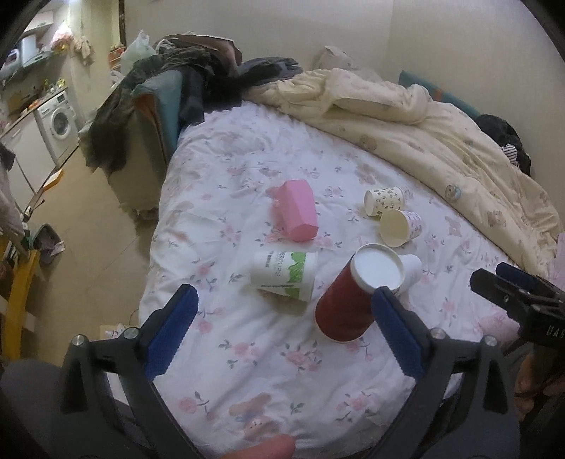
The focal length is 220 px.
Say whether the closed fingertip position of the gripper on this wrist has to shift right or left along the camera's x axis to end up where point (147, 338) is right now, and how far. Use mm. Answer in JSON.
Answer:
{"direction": "left", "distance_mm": 53}

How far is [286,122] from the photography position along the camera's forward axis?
2.205ft

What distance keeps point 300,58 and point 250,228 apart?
1552 millimetres

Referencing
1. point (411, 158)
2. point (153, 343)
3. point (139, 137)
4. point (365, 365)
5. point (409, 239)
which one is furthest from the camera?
point (139, 137)

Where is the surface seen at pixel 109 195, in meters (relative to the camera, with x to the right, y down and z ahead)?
(-1.126, -0.203, 1.061)

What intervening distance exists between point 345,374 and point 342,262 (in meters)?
0.18

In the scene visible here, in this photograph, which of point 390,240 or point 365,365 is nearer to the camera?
point 365,365

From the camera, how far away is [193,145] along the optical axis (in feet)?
1.67

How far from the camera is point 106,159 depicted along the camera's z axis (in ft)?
1.93

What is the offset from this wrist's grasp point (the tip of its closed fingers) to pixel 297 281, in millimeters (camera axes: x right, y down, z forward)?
(17, 32, 128)

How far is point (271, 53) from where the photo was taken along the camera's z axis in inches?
47.35

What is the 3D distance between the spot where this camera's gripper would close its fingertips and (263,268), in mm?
143

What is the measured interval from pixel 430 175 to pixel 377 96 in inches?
11.26

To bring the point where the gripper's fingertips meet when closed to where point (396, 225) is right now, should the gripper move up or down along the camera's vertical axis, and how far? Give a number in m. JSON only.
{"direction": "up", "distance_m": 0.037}

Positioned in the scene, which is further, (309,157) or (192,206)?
(309,157)

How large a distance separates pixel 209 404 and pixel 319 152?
1.956 ft

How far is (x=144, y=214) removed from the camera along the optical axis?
93.6cm

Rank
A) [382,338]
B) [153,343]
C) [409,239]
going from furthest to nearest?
1. [409,239]
2. [382,338]
3. [153,343]

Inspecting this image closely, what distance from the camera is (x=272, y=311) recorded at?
27.9cm

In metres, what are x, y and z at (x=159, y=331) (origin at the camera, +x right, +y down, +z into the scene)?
(-0.050, 0.042, 0.070)

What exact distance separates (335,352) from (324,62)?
1.72 meters

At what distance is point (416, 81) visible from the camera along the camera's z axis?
1.04 m

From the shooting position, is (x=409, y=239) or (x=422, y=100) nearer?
(x=409, y=239)

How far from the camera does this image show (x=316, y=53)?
4.068 ft

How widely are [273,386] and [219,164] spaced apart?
0.47 m

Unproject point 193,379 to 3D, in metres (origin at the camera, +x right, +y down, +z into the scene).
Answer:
(-0.103, 0.175, 0.188)

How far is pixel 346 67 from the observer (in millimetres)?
1275
